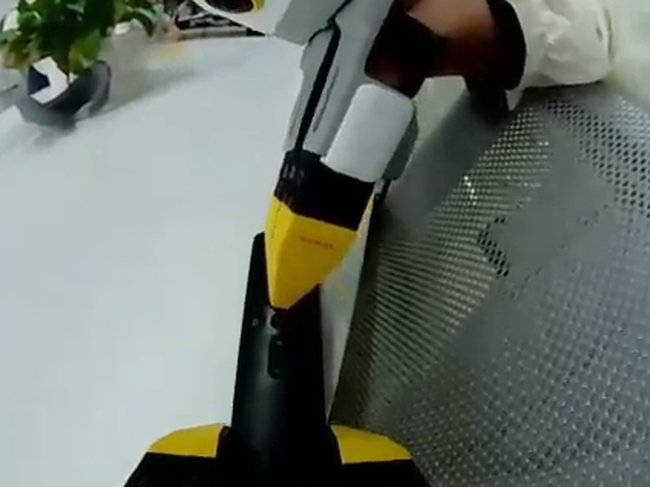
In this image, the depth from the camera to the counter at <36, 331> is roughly 13cm.
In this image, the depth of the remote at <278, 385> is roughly 11cm.
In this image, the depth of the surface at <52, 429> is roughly 9cm.
